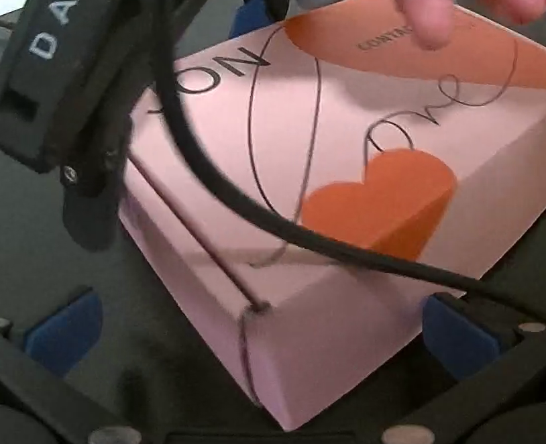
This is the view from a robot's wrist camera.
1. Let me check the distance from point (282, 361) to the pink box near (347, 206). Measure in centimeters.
4.3 cm.
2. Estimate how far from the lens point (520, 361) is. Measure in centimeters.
8.0 cm.
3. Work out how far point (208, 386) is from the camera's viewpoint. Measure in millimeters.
160 mm.
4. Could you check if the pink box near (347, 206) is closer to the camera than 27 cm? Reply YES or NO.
YES.
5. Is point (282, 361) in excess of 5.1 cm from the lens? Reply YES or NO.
YES.
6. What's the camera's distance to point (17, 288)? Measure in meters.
0.188 m.
